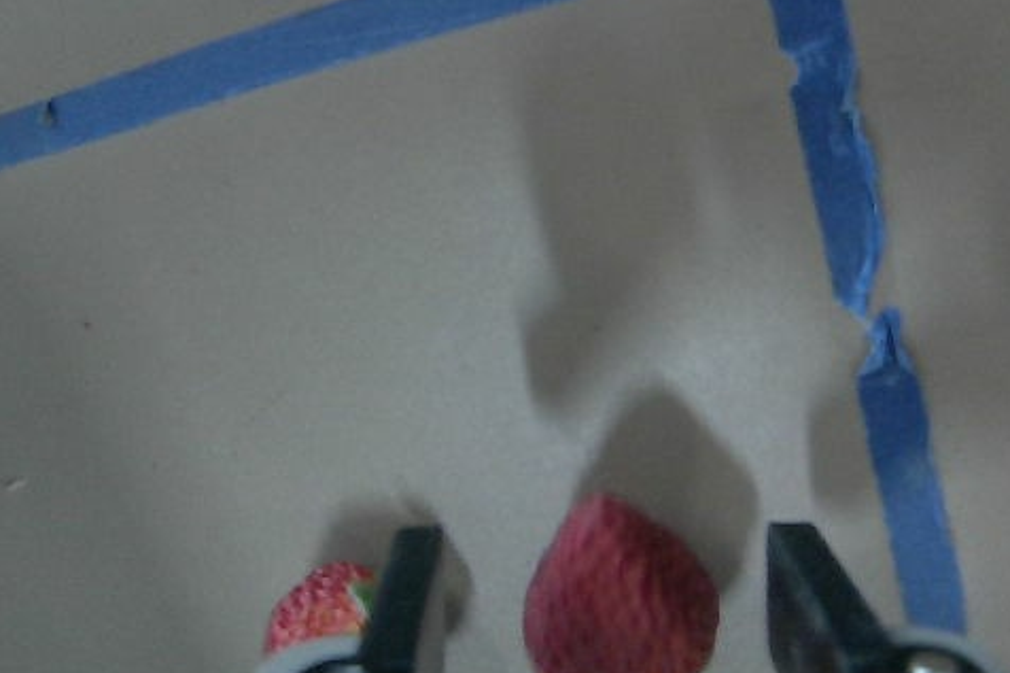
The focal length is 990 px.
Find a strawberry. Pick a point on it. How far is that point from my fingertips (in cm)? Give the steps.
Where the fingertips would meet: pixel (604, 579), depth ≈ 16.0 cm
Strawberry: pixel (622, 601), depth ≈ 14.8 cm
Ahead = object depth − fingertip depth = 14.8 − 16.0 = -1.2 cm
Right of the fingertips ≈ 0.2 cm
Down from the fingertips ≈ -0.1 cm
Total distance = √(ahead² + right² + down²) = √((-1.2)² + 0.2² + (-0.1)²) = 1.2 cm
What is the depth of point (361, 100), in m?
0.167
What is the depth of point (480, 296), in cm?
17.2
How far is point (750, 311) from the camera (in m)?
0.158
